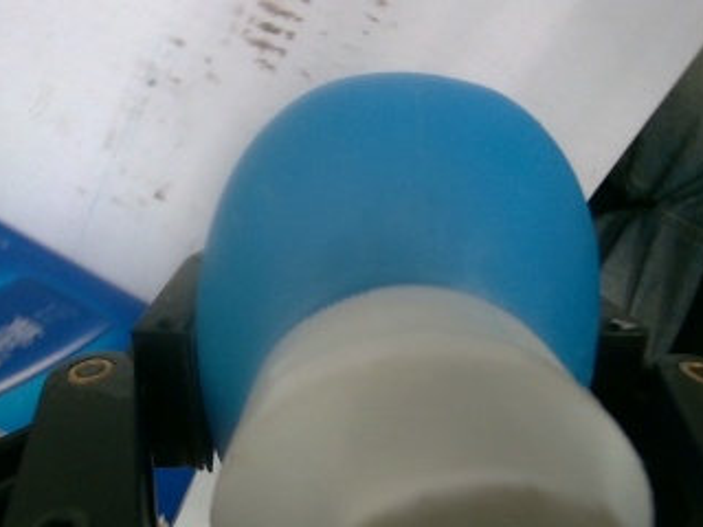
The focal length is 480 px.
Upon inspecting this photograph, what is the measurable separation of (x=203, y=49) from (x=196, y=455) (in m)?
0.283

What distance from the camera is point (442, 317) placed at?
6.8cm

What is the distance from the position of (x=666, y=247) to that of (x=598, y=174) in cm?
18.7

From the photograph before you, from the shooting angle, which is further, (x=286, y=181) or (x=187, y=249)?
(x=187, y=249)

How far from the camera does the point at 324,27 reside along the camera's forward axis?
300 mm

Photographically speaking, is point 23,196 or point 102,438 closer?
point 102,438

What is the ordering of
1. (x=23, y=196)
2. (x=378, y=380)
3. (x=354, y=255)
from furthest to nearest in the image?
(x=23, y=196), (x=354, y=255), (x=378, y=380)

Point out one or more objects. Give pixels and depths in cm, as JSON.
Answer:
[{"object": "bottle", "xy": [403, 220], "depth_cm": 8.2}]

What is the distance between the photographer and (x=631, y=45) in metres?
0.304

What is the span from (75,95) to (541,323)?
342 mm

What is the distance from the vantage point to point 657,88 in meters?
0.311

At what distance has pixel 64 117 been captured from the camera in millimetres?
316

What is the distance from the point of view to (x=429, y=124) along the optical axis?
90mm

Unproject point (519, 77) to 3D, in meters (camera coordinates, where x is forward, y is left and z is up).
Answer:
(0.309, -0.106, 0.118)

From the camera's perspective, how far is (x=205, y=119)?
31.6cm

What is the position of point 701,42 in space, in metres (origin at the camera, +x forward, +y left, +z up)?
(0.304, -0.212, 0.134)

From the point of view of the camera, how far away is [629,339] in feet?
0.308

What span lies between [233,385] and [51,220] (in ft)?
1.065
